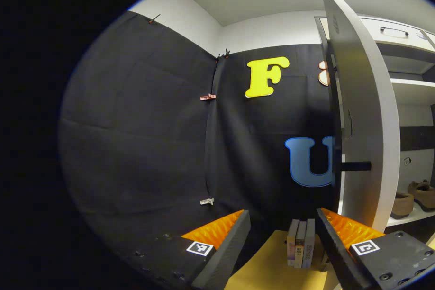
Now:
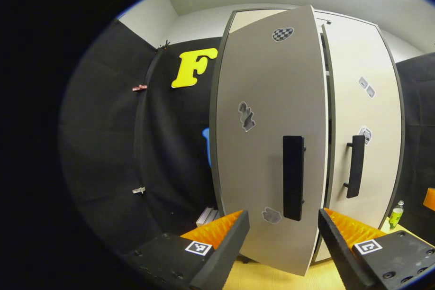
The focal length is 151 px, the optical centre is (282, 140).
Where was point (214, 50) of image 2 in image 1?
[284, 59]
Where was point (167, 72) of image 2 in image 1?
[237, 81]
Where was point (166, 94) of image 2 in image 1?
[240, 103]
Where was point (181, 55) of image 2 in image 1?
[249, 64]
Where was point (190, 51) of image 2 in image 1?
[258, 60]
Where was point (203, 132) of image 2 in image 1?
[287, 142]
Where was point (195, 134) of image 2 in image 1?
[277, 145]
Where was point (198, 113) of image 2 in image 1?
[279, 123]
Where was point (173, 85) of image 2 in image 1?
[247, 94]
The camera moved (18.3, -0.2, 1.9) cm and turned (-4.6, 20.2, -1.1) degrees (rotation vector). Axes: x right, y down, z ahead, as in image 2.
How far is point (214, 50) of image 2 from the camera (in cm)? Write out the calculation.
In image 1: (284, 59)
Lens distortion: too large to triangulate
Depth by eye: about 76.3 cm
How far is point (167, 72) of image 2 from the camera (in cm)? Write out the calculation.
In image 1: (237, 81)
Lens distortion: too large to triangulate
Depth by eye: about 68.0 cm
